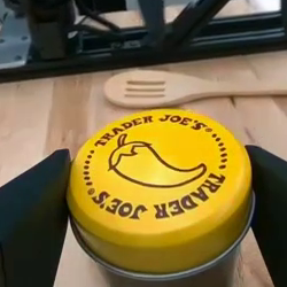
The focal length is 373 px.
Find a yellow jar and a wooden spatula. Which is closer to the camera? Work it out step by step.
Yellow jar: at (158, 192), depth ≈ 8.6 cm
Wooden spatula: at (250, 90), depth ≈ 37.5 cm
Compare the depths: 8.6 < 37.5
Closer: yellow jar
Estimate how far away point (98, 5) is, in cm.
80.5
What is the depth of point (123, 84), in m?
0.40
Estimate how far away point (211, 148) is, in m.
0.10
